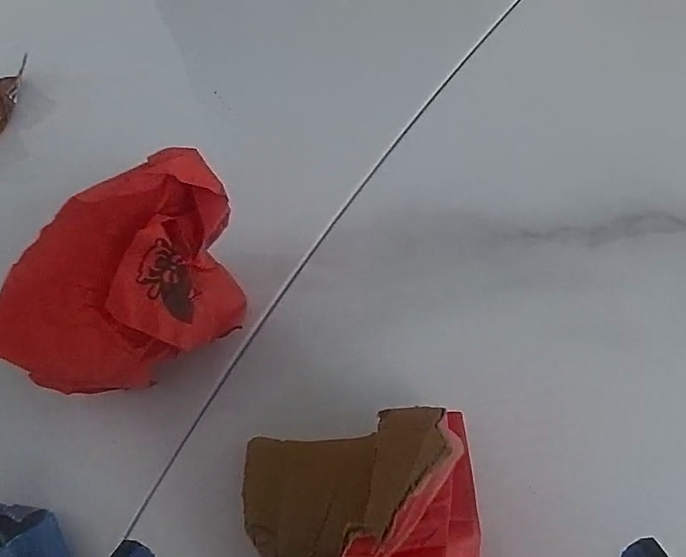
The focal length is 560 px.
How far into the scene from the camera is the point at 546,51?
0.229 metres

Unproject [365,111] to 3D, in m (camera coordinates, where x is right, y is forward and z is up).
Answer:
(0.008, 0.217, 0.067)

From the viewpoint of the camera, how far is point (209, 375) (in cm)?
16.7

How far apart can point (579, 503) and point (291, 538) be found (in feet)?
0.255

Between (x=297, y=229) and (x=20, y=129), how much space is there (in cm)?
18.6

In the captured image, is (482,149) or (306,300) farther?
(482,149)

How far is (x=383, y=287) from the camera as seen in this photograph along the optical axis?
0.174m

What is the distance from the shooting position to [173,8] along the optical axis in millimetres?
293

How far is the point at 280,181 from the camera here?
203 mm

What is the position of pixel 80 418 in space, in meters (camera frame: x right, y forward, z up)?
(-0.087, 0.166, -0.042)

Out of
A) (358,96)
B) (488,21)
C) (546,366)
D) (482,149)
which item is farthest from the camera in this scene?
(488,21)

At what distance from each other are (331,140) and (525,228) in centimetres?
8.1

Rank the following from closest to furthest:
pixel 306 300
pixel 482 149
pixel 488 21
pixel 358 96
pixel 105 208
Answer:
pixel 105 208
pixel 306 300
pixel 482 149
pixel 358 96
pixel 488 21

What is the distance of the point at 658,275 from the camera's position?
0.164 m

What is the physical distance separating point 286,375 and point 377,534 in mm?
80

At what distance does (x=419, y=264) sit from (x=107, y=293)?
0.094m

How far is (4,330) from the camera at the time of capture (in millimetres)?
134

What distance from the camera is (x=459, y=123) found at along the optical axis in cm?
20.8

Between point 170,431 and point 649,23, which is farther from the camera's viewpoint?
point 649,23

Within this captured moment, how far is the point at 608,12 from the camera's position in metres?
0.246

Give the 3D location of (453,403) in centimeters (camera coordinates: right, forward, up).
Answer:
(3.1, 15.1, -3.5)

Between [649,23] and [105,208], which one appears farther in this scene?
[649,23]

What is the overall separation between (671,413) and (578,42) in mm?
179
